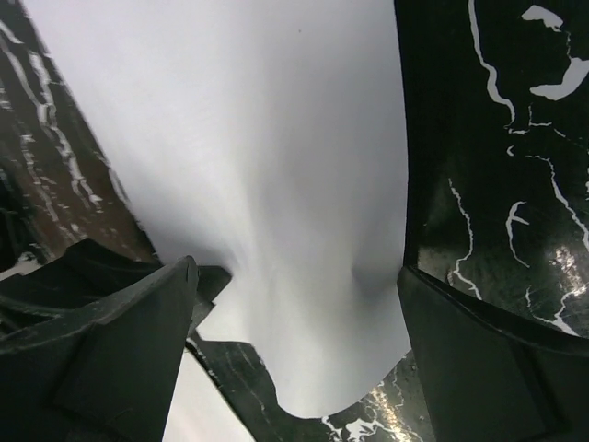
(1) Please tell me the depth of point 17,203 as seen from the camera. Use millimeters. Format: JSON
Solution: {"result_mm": 353}
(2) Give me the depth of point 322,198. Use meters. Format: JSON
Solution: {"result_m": 0.167}
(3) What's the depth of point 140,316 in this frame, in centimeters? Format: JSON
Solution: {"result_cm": 9.6}
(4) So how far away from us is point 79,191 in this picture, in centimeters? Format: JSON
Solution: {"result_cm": 28.3}
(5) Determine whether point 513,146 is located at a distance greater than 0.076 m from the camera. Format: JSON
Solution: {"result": true}
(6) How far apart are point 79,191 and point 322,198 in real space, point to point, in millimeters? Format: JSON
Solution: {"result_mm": 218}
